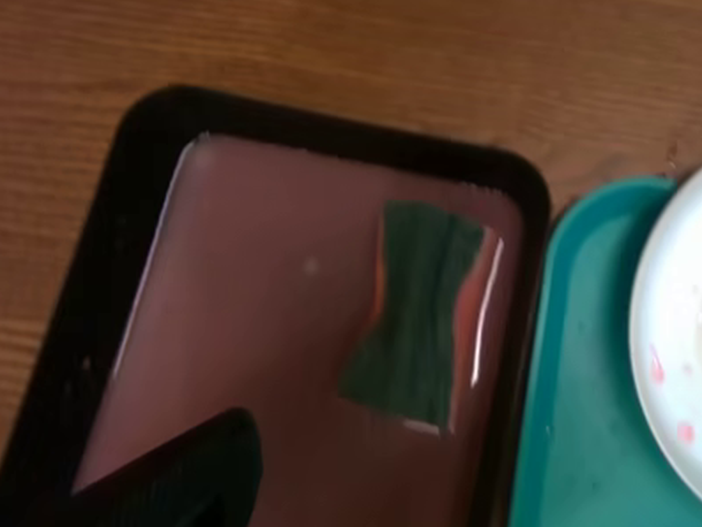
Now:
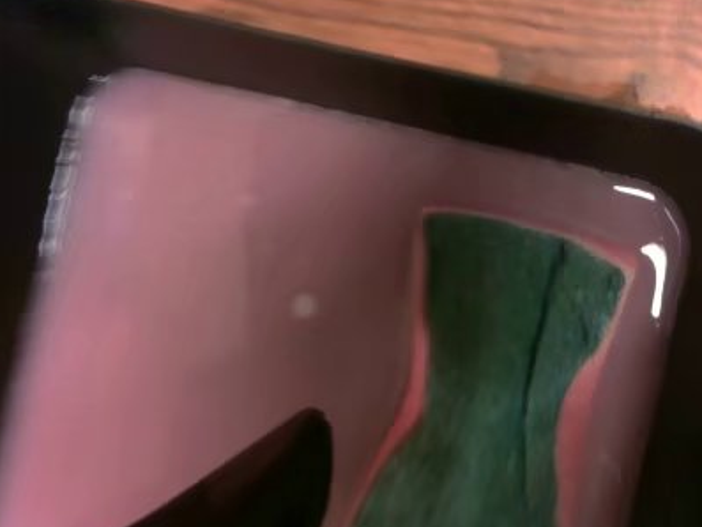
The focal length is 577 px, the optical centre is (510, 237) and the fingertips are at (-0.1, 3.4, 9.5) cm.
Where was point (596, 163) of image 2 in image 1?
[474, 180]
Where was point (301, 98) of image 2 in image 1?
[312, 148]
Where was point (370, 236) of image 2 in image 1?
[351, 225]
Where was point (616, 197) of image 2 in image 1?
[485, 200]
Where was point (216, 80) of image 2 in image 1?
[265, 139]
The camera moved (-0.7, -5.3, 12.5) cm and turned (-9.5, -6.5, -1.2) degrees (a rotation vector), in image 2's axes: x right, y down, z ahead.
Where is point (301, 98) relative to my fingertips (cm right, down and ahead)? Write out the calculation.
In image 1: (312, 148)
Lens distortion: small
With the camera's turn undone = (312, 148) rotated by (9.5, 6.5, 1.2) degrees = (379, 47)
Disparity in x = 379 - 301 = 78 px
Pixels from centre = 379 - 510 = -131 px
Depth = (focal length × move right - pixels from centre × move ahead) / disparity = (577 × (-0.7) - (-131) × 12.5) / 78 = (-403.9 - (-1637.5)) / 78 = 1233.6 / 78 = 15.8 cm
Right of the camera = (x - centre x) × depth / focal length = (301 - 510) × 15.8 / 577 = -5.7 cm
Down from the camera = (y - centre y) × depth / focal length = (98 - 237) × 15.8 / 577 = -3.8 cm
From the fingertips = (right, down, depth) - fingertips = (-5.7, -3.8, 15.8) - (-0.1, 3.4, 9.5) = (-5.6, -7.2, 6.3) cm
Would the fingertips close on that exact spot? no
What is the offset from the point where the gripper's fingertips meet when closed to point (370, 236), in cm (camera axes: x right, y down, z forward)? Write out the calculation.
In image 1: (351, 225)
Lens distortion: small
With the camera's turn undone = (351, 225) rotated by (9.5, 6.5, 1.2) degrees = (419, 127)
Disparity in y = 127 - 236 = -109 px
Pixels from centre = 127 - 237 = -110 px
Depth = (focal length × move down - pixels from centre × move ahead) / disparity = (577 × (-5.3) - (-110) × 12.5) / (-109) = (-3058.1 - (-1375)) / (-109) = -1683.1 / (-109) = 15.4 cm
Right of the camera = (x - centre x) × depth / focal length = (370 - 510) × 15.4 / 577 = -3.7 cm
Down from the camera = (y - centre y) × depth / focal length = (236 - 237) × 15.4 / 577 = 0.0 cm
From the fingertips = (right, down, depth) - fingertips = (-3.7, 0.0, 15.4) - (-0.1, 3.4, 9.5) = (-3.6, -3.4, 5.9) cm
Would the fingertips close on that exact spot? no
